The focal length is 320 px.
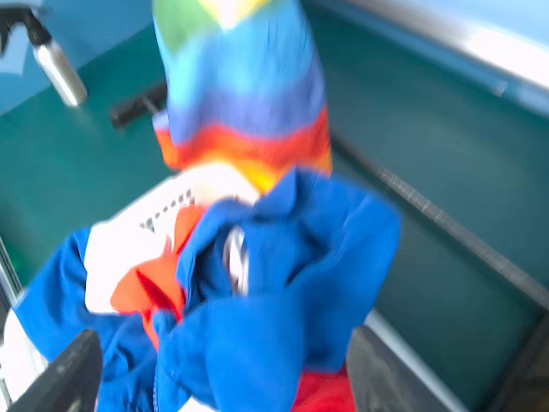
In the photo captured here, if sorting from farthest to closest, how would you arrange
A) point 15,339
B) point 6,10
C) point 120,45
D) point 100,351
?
point 120,45, point 6,10, point 15,339, point 100,351

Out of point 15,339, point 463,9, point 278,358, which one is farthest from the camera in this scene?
point 463,9

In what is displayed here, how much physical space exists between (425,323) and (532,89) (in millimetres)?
383

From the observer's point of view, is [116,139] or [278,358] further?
[116,139]

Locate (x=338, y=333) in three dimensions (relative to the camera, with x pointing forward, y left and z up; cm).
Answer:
(24.6, -4.1, -8.1)

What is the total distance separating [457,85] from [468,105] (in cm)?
4.3

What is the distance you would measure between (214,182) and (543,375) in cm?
36.5

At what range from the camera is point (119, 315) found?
277mm

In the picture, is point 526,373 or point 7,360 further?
point 526,373

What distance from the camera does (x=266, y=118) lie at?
0.766ft

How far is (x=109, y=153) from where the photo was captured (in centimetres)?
48.7

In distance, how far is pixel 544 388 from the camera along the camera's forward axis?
0.376 meters

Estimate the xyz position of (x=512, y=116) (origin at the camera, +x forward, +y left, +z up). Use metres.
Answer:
(0.564, -0.362, 0.135)

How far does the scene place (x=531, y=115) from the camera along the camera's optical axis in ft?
1.855

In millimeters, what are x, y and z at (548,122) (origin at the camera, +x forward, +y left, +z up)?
(559, -405, 122)

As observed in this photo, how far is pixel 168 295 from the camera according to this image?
27.4 cm

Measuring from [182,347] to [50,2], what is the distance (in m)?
0.621

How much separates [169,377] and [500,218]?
0.452 meters

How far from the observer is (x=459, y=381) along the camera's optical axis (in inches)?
15.36

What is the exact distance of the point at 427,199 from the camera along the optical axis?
0.484 meters

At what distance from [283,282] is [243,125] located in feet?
0.374

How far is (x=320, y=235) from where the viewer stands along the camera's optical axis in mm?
308

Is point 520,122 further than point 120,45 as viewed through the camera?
No
